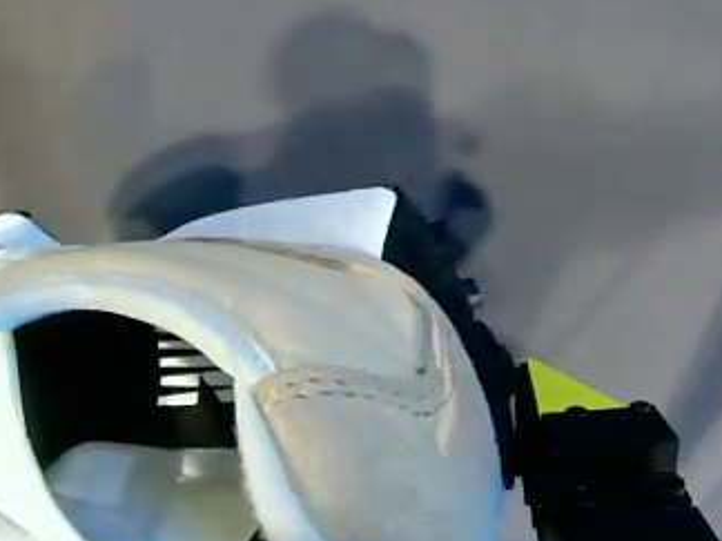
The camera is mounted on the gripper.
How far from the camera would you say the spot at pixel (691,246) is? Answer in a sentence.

Its depth is about 37.9 centimetres.

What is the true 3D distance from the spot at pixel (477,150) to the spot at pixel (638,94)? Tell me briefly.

roughly 15.8 centimetres

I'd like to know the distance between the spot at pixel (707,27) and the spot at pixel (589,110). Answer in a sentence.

It's about 16.2 centimetres.

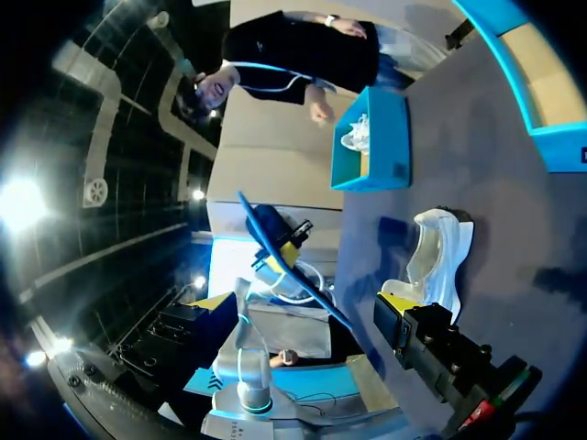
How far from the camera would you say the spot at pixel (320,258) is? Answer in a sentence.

Its depth is about 223.6 centimetres.

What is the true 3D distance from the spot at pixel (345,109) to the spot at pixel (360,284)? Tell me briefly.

roughly 210.2 centimetres

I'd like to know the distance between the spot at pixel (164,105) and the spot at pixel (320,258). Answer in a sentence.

It's about 486.9 centimetres.

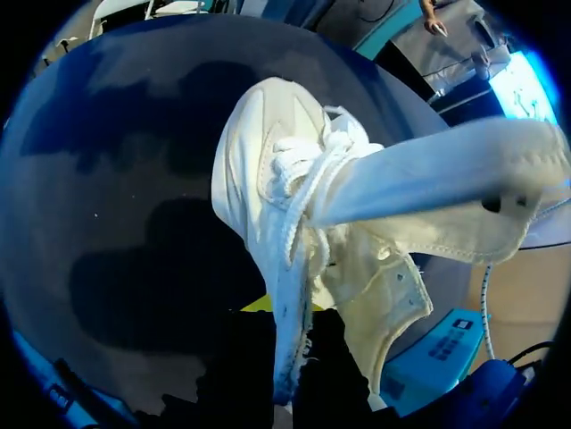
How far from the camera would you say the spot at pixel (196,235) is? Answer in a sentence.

Its depth is about 15.2 centimetres.

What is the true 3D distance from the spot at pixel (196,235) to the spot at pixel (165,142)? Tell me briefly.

roughly 9.7 centimetres

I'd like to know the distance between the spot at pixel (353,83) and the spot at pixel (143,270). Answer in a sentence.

It's about 39.4 centimetres.

